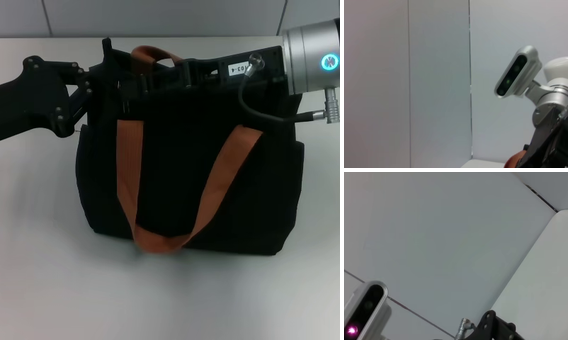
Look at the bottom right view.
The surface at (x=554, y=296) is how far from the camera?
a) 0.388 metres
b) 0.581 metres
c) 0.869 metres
b

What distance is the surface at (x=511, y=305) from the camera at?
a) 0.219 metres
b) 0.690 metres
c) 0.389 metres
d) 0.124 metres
b

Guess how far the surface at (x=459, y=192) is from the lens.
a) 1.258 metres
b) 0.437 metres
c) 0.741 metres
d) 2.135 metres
c

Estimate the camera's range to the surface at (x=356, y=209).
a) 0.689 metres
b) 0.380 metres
a

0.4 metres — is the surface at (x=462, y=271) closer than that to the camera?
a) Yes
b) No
b

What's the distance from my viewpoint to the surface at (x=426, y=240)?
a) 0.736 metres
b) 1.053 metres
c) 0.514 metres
a

